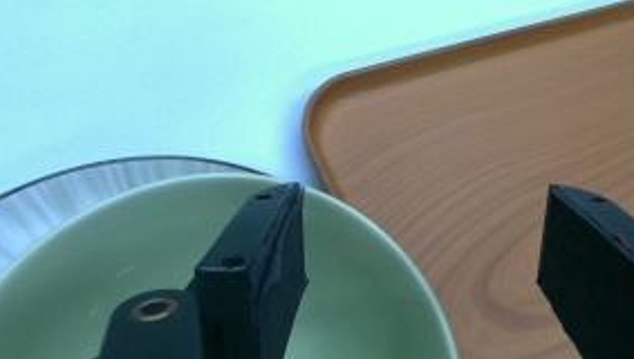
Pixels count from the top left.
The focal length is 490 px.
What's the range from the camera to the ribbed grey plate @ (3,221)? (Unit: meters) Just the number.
0.180
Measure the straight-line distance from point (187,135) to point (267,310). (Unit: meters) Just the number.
0.162
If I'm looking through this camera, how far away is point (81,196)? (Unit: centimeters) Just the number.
18.9
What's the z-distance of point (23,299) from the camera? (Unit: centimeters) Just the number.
12.9
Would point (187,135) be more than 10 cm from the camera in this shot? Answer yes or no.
Yes.
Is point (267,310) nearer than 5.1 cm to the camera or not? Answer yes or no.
No.
